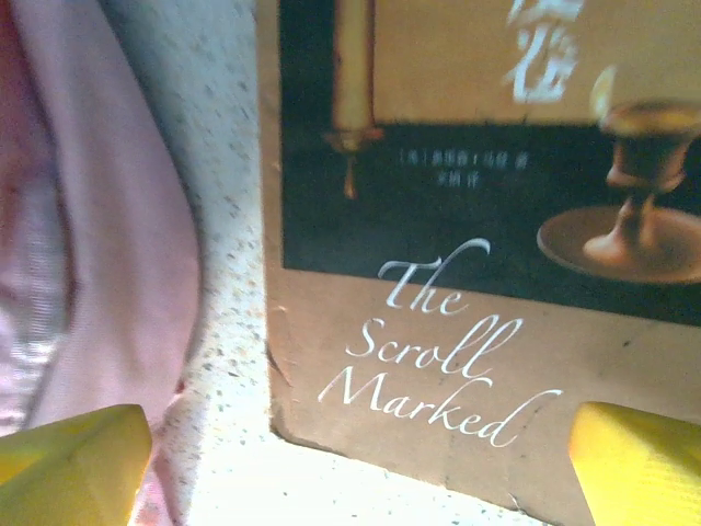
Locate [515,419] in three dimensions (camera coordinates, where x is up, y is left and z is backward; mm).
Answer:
(-45, -48, -126)

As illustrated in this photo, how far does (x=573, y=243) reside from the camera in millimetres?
104

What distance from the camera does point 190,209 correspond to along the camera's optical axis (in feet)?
0.508

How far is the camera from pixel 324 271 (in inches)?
5.32

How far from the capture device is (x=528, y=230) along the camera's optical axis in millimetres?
107

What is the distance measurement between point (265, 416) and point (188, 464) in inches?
2.09

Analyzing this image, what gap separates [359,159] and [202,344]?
9.9 cm

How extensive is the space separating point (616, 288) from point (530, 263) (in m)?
0.020

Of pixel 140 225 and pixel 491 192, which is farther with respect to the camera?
pixel 140 225

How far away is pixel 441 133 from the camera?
0.355 feet

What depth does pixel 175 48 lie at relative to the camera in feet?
0.462

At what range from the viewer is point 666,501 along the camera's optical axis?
66 millimetres

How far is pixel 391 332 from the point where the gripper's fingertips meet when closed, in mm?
43

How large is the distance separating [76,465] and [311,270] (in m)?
0.081

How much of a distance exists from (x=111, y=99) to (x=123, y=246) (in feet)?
0.151

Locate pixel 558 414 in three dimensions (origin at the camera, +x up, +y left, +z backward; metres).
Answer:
(-0.042, -0.058, -0.120)

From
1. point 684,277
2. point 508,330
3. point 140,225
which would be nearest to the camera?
point 684,277

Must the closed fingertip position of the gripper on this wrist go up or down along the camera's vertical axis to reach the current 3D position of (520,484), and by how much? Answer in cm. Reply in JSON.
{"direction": "down", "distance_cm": 3.4}

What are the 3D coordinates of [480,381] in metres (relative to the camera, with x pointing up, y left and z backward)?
(-0.034, -0.038, -0.126)

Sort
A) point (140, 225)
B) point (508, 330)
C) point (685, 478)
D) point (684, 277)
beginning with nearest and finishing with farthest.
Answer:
point (685, 478)
point (684, 277)
point (508, 330)
point (140, 225)

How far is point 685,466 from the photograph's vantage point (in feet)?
0.208

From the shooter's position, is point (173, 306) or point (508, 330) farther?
point (173, 306)

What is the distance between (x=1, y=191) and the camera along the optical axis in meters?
0.113

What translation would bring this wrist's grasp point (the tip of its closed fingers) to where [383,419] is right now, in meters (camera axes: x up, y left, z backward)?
(-0.017, -0.009, -0.052)

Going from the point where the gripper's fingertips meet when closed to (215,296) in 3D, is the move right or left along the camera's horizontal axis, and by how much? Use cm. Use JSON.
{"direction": "left", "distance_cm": 5.3}

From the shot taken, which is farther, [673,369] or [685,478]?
[673,369]
